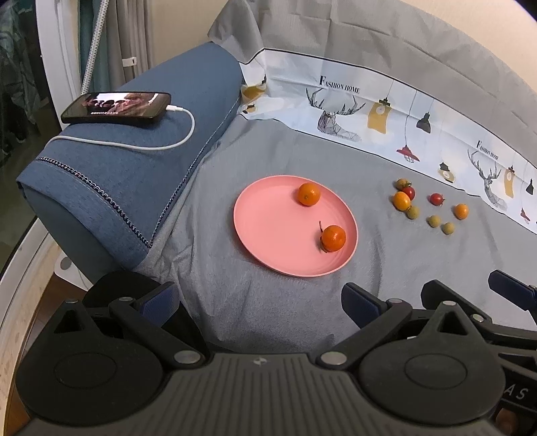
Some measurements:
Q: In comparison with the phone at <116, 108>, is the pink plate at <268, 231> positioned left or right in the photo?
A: right
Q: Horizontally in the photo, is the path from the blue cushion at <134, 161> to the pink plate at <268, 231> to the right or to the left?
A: right
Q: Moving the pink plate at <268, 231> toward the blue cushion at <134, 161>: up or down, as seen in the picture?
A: up
